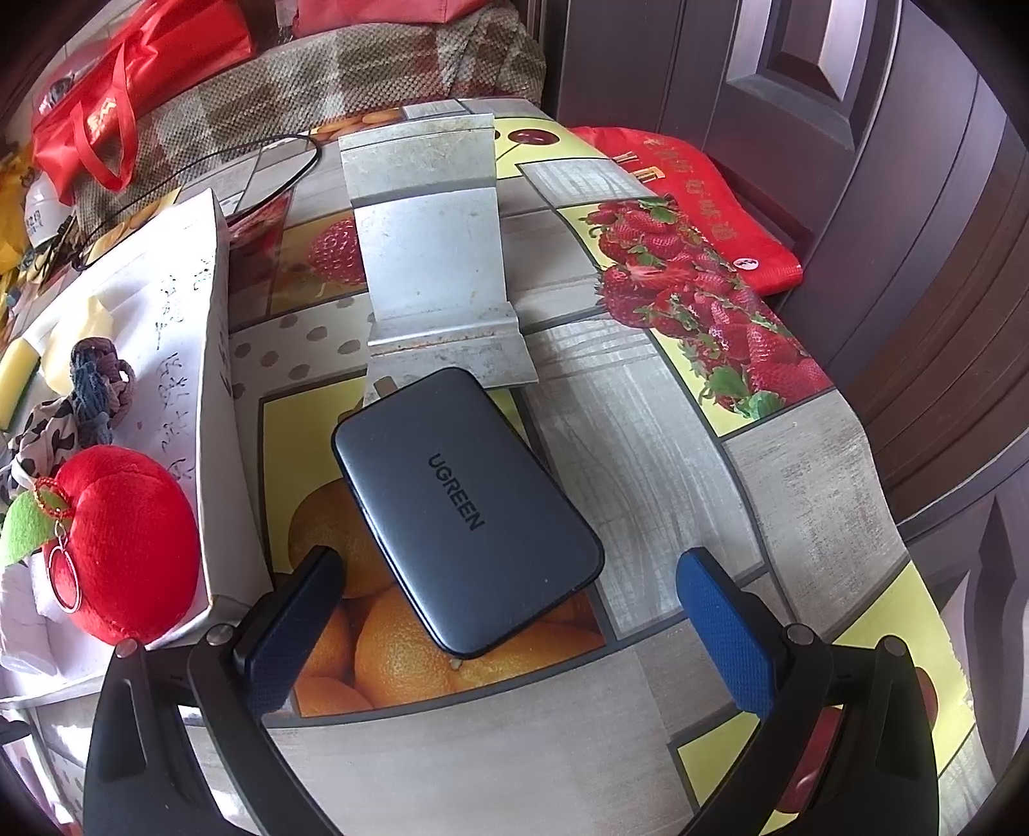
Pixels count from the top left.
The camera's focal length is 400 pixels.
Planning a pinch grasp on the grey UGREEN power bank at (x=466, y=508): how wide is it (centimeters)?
Approx. 4.0 centimeters.
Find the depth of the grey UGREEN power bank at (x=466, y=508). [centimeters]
Approx. 8.2 centimeters.
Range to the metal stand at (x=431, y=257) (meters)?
Approx. 0.136 meters.
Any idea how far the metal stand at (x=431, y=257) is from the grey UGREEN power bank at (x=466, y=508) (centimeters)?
Approx. 10.0 centimeters.
